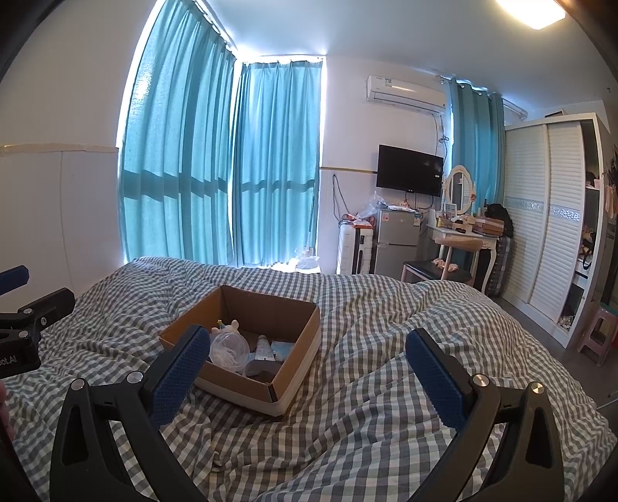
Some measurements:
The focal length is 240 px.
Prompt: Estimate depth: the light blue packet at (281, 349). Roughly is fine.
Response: Estimated at 42 cm.

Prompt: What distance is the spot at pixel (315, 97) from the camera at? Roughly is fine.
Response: Maybe 214 cm.

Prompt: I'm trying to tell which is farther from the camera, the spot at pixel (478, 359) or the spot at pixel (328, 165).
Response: Looks like the spot at pixel (328, 165).

